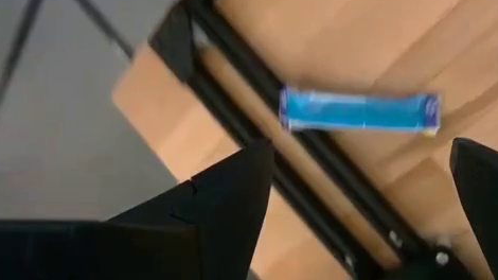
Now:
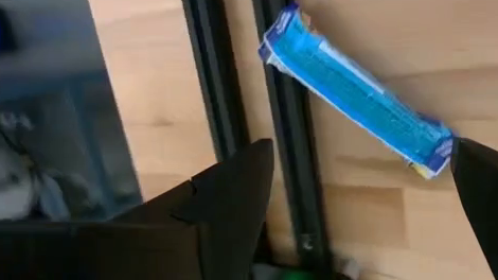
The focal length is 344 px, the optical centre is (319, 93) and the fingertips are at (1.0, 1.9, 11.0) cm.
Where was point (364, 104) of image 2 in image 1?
[359, 116]
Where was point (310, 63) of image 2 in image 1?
[312, 112]
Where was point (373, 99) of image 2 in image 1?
[361, 109]
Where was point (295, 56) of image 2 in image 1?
[302, 115]
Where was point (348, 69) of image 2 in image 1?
[335, 102]
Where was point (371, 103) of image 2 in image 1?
[362, 112]
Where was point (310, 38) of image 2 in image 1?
[303, 97]
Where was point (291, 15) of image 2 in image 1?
[286, 92]
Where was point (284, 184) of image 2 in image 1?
[357, 210]
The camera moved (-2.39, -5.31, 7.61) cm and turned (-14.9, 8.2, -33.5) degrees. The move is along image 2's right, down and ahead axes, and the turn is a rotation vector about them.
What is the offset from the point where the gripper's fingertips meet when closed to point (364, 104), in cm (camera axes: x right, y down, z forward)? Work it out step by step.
Match in image 1: (359, 116)
Lens distortion: small
With the camera's turn undone = (359, 116) rotated by (14.9, -8.2, 33.5) degrees = (319, 35)
Disparity in y = 35 - 104 = -69 px
Pixels from centre = 35 - 93 = -58 px
Depth = (focal length × move down - pixels from centre × move ahead) / disparity = (344 × (-5.31) - (-58) × 7.61) / (-69) = (-1826.64 - (-441.38)) / (-69) = -1385.26 / (-69) = 20.1 cm
Right of the camera = (x - centre x) × depth / focal length = (364 - 319) × 20.1 / 344 = 2.6 cm
Down from the camera = (y - centre y) × depth / focal length = (104 - 93) × 20.1 / 344 = 0.6 cm
From the fingertips = (right, down, depth) - fingertips = (2.6, 0.6, 20.1) - (1.0, 1.9, 11.0) = (1.6, -1.3, 9.1) cm
Would the fingertips close on that exact spot? no
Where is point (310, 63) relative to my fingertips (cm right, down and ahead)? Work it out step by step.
Match in image 1: (312, 112)
Lens distortion: small
With the camera's turn undone = (312, 112) rotated by (14.9, -8.2, 33.5) degrees = (281, 4)
Disparity in y = 4 - 63 = -59 px
Pixels from centre = 4 - 93 = -89 px
Depth = (focal length × move down - pixels from centre × move ahead) / disparity = (344 × (-5.31) - (-89) × 7.61) / (-59) = (-1826.64 - (-677.29)) / (-59) = -1149.35 / (-59) = 19.5 cm
Right of the camera = (x - centre x) × depth / focal length = (310 - 319) × 19.5 / 344 = -0.5 cm
Down from the camera = (y - centre y) × depth / focal length = (63 - 93) × 19.5 / 344 = -1.7 cm
From the fingertips = (right, down, depth) - fingertips = (-0.5, -1.7, 19.5) - (1.0, 1.9, 11.0) = (-1.5, -3.6, 8.5) cm
Would the fingertips close on that exact spot? no
